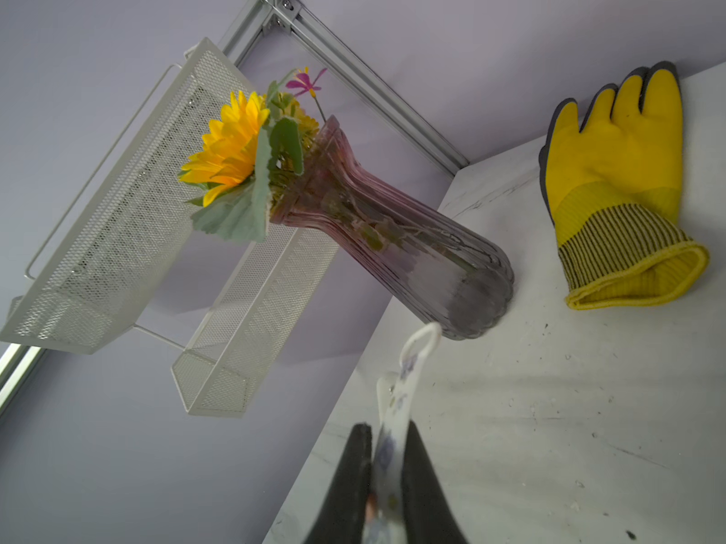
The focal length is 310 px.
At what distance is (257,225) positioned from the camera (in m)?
0.131

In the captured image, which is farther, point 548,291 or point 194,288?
point 194,288

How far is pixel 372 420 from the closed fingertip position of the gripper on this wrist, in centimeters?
31.4

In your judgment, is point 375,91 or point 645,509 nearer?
point 645,509

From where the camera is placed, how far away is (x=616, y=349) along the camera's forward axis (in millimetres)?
183

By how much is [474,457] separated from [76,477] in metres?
0.555

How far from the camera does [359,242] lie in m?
0.263

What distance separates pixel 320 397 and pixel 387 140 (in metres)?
0.443

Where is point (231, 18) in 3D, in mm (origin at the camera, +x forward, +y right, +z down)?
(448, -190, -344)

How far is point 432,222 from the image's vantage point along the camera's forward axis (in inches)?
10.28

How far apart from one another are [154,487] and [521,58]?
744 millimetres

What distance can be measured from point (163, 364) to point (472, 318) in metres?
0.451

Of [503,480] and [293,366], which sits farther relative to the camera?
[293,366]

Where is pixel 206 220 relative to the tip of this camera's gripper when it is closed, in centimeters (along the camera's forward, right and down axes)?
(7.2, -9.0, -7.5)

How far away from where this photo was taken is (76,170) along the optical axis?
42.1 centimetres

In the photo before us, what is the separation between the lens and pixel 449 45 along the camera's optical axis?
1.227ft

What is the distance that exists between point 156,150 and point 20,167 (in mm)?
237

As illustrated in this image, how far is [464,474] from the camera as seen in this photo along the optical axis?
235 mm

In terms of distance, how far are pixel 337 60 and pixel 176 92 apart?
27.4 cm

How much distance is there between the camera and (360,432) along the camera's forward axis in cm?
9.1

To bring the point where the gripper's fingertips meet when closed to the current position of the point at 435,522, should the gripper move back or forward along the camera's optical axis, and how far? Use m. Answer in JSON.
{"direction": "back", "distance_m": 0.037}

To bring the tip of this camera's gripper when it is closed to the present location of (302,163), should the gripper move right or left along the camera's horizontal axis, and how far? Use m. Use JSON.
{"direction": "left", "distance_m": 0.044}

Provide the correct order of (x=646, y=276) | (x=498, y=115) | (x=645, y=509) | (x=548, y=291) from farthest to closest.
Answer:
1. (x=498, y=115)
2. (x=548, y=291)
3. (x=646, y=276)
4. (x=645, y=509)

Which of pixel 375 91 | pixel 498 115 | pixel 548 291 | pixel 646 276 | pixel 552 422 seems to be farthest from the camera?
pixel 375 91

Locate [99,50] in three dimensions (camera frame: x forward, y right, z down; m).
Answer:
(0.417, -0.346, -0.272)

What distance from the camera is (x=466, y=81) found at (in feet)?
1.334

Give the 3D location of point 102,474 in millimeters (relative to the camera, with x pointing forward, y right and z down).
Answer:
(469, -373, 272)
